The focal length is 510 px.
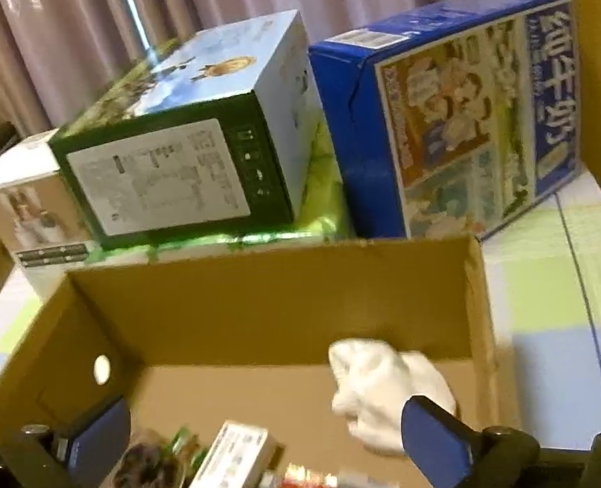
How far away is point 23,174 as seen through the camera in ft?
1.615

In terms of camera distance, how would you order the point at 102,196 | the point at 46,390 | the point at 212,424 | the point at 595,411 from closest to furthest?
the point at 595,411
the point at 46,390
the point at 212,424
the point at 102,196

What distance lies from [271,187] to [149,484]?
0.253 m

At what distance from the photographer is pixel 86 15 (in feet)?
4.304

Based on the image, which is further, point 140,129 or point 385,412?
point 140,129

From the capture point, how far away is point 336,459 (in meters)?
0.363

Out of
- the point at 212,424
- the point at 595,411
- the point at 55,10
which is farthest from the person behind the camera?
the point at 55,10

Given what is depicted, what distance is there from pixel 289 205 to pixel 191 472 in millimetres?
229

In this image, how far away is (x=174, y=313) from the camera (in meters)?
0.425

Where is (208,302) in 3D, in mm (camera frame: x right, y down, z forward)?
(-73, 46, 408)

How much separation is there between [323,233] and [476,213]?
0.163 meters

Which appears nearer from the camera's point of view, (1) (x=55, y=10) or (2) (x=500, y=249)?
(2) (x=500, y=249)

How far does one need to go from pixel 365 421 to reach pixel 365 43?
0.289 meters

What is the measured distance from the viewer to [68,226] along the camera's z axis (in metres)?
0.518

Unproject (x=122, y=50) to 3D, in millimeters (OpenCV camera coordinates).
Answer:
(-517, -582, 1405)

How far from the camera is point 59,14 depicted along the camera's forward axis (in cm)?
133.6

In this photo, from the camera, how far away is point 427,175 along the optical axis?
439mm

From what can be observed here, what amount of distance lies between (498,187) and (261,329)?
0.274 metres

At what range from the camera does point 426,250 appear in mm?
340

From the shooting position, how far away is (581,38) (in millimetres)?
513

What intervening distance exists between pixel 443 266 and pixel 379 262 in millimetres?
44

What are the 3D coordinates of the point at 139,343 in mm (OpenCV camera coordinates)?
(-150, 92, 461)

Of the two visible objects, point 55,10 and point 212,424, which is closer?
point 212,424
